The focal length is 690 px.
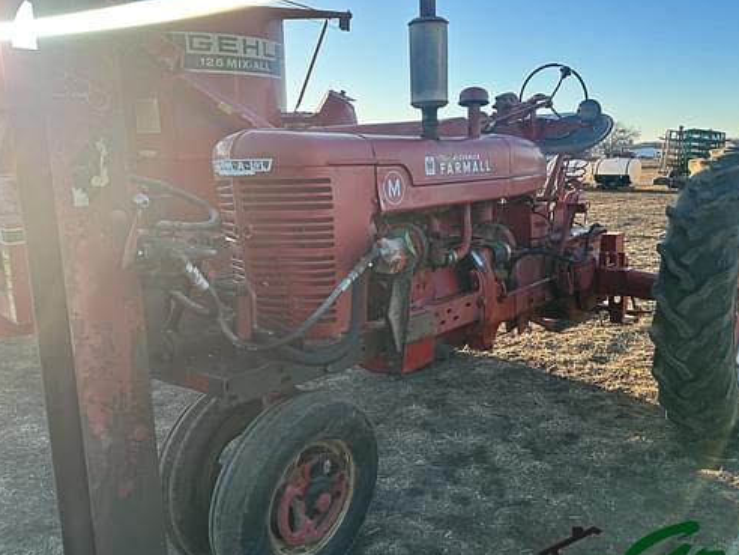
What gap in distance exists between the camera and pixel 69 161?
1.83 meters

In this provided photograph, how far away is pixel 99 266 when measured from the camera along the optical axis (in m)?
1.92

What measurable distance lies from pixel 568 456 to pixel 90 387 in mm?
2304

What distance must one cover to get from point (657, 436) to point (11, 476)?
317cm

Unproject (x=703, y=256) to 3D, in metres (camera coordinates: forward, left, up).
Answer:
(2.96, -1.46, 0.09)

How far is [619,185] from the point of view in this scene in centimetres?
2256

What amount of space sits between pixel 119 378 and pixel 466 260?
177 cm

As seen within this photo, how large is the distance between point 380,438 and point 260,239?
161 cm

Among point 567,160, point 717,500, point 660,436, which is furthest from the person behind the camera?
point 567,160

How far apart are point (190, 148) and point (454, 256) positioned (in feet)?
7.32

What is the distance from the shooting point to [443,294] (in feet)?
10.5

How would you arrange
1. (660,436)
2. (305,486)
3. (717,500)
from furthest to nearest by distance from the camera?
(660,436)
(717,500)
(305,486)

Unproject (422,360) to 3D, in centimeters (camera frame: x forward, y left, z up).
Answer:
(301, -23, -36)

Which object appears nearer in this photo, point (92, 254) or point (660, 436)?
point (92, 254)

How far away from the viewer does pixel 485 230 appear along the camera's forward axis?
3.47m

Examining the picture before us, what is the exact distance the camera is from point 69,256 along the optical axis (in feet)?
6.11

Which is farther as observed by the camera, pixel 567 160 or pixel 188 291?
pixel 567 160

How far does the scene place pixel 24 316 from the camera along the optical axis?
250cm

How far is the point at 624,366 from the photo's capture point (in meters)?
4.58

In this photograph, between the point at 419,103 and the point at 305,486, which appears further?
the point at 419,103

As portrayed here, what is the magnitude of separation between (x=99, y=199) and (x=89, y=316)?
1.05 feet

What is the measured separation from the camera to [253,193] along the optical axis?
241 cm

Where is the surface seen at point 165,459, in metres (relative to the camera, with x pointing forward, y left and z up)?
(2.49, 0.72, -0.64)
